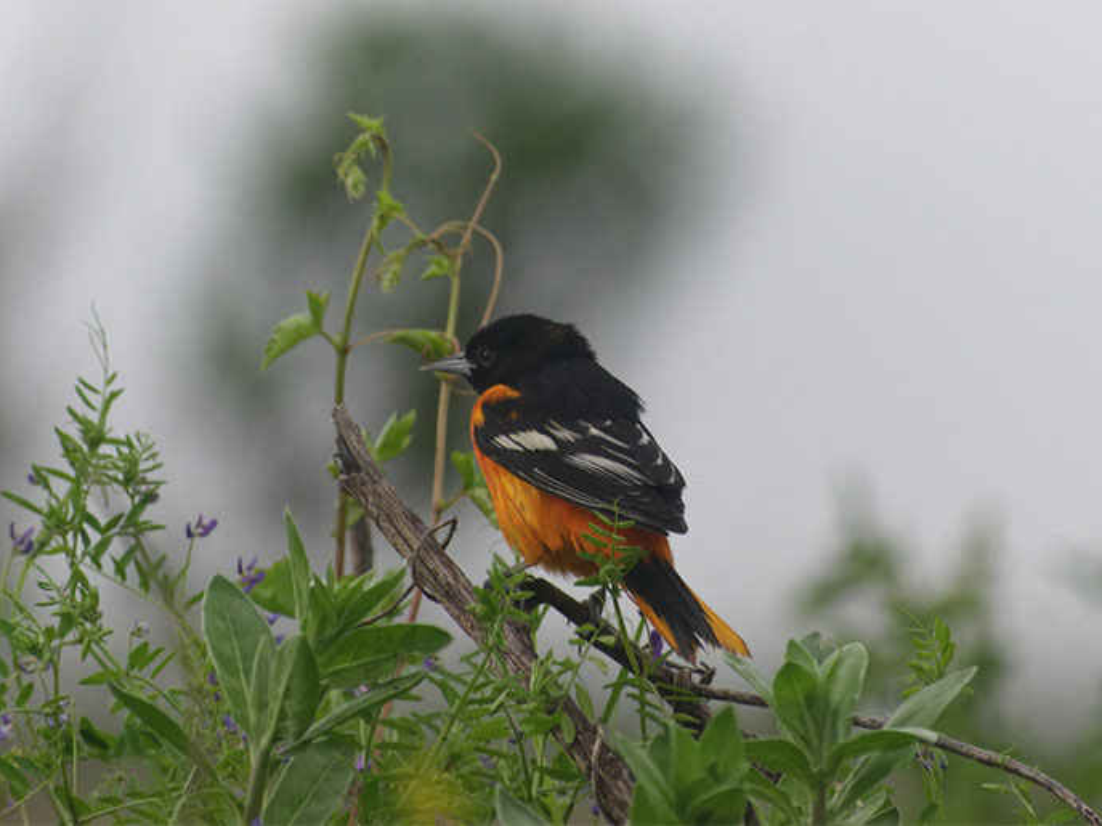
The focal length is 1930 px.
The estimated depth of the green stem seen at 345,337 from the camera is 69 cm.
The distance between the lens and the point at 336,607 is 49 cm.
The distance from the camera to the point at 498,355 is 100 cm.
From the lens, the point at 578,506 is about 86 cm away.
From the viewpoint of this photo, the point at 857,571 is 84 cm away.
